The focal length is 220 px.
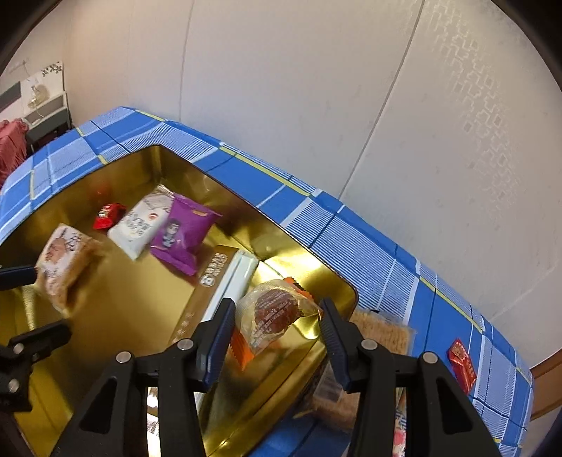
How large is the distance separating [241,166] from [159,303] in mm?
216

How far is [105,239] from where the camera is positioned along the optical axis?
176 mm

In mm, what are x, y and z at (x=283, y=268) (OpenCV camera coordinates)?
(6, 20, 187)

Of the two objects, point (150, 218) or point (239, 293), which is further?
point (150, 218)

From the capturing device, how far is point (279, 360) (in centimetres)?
14.9

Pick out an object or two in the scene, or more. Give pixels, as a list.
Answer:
- clear-wrapped pastry [274, 316]

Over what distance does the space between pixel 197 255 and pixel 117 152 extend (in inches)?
11.24

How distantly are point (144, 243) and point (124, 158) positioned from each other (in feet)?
0.363

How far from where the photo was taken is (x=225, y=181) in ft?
0.884

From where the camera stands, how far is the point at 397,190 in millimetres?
257

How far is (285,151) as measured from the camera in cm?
31.8

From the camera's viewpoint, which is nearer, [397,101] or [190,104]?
[397,101]

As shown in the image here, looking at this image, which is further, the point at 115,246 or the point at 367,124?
the point at 367,124

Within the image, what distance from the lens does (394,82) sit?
171 millimetres

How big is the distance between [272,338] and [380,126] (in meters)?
0.265

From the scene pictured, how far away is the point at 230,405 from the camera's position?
0.119 meters

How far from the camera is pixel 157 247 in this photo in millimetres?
173

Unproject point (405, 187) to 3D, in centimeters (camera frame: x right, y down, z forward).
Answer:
(17.4, -7.8, 24.7)
